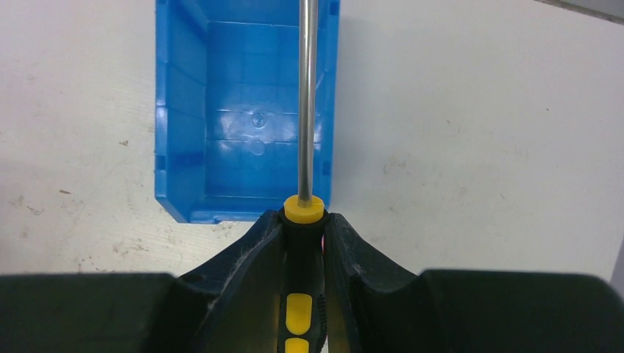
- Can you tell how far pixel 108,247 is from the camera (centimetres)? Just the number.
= 38.3
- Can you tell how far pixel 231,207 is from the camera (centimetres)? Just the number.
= 34.9
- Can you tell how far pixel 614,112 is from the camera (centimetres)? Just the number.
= 40.3
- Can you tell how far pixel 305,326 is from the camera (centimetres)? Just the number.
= 13.9
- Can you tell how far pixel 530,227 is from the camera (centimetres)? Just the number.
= 41.3
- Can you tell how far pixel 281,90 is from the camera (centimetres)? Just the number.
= 37.4
